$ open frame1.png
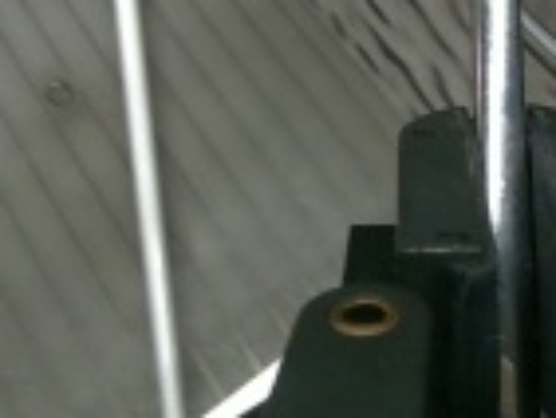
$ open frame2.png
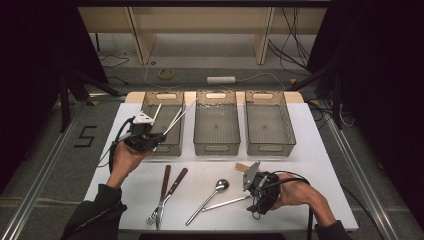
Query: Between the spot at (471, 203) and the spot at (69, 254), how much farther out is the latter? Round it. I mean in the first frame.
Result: 6 in
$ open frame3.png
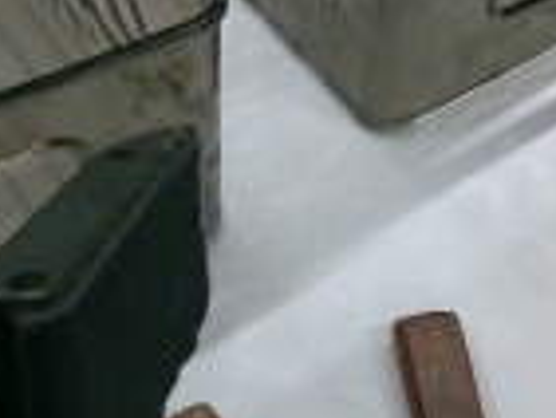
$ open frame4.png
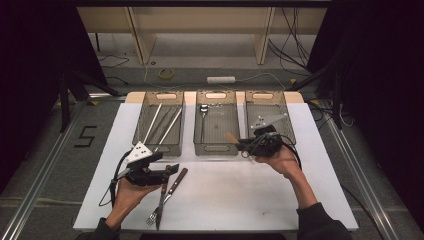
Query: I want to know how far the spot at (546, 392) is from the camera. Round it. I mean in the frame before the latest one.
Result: 8 in
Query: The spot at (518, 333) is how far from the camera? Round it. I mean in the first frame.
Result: 3 in
